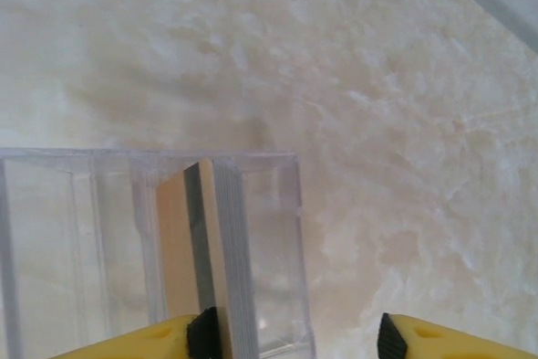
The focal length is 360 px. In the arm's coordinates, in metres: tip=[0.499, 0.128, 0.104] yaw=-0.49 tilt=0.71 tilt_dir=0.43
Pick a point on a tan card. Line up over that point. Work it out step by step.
Tan card: pixel (175, 248)
Going straight down, the gripper lands at: (202, 285)
Gap right in the image ≈ -0.023 m
Gap up in the image ≈ 0.020 m
Image right, in the arm's axes = (cos(yaw), sin(yaw)) = (cos(-0.49), sin(-0.49)) = (0.882, -0.471)
Image up, in the arm's axes = (-sin(yaw), cos(yaw)) = (0.471, 0.882)
Move = gap right × image right + gap up × image up = -0.023 × (0.882, -0.471) + 0.020 × (0.471, 0.882) = (-0.011, 0.028) m
New position = tip + move = (0.499, 0.128) + (-0.011, 0.028) = (0.488, 0.156) m
Length of the move = √((-0.011)² + 0.028²) = 0.030 m
Lined up to begin with (within 0.02 m)? 0.030 ≥ 0.02, so no
